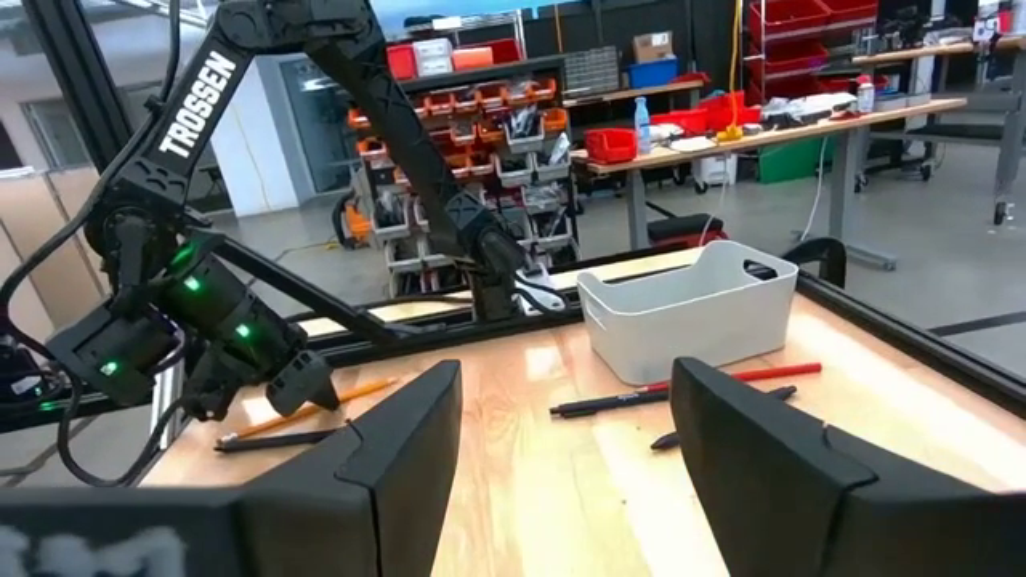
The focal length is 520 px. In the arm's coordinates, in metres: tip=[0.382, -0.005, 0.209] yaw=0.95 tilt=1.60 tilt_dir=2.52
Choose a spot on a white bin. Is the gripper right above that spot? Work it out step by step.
White bin: pixel (699, 311)
Going straight down, the gripper lands: below the image
Offset right in the image ≈ 0.134 m
Offset up in the image ≈ 0.342 m
Image right, in the arm's axes = (cos(yaw), sin(yaw)) = (cos(0.95), sin(0.95)) = (0.582, 0.813)
Image up, in the arm's axes = (-sin(yaw), cos(yaw)) = (-0.813, 0.582)
Move = offset right × image right + offset up × image up = 0.134 × (0.582, 0.813) + 0.342 × (-0.813, 0.582) = (-0.200, 0.308) m
Goal = tip + move = (0.382, -0.005) + (-0.200, 0.308) = (0.182, 0.303) m
Distance to move = √((-0.200)² + 0.308²) = 0.367 m
Lined up (within 0.02 m)? 0.367 ≥ 0.02, so no
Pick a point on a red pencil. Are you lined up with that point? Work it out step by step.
Red pencil: pixel (795, 369)
Going straight down, the gripper lands: below the image
Offset right in the image ≈ 0.214 m
Offset up in the image ≈ 0.326 m
Image right, in the arm's axes = (cos(yaw), sin(yaw)) = (cos(0.95), sin(0.95)) = (0.582, 0.813)
Image up, in the arm's axes = (-sin(yaw), cos(yaw)) = (-0.813, 0.582)
Move = offset right × image right + offset up × image up = 0.214 × (0.582, 0.813) + 0.326 × (-0.813, 0.582) = (-0.140, 0.364) m
Goal = tip + move = (0.382, -0.005) + (-0.140, 0.364) = (0.242, 0.359) m
Distance to move = √((-0.140)² + 0.364²) = 0.390 m
Lined up (within 0.02 m)? 0.390 ≥ 0.02, so no
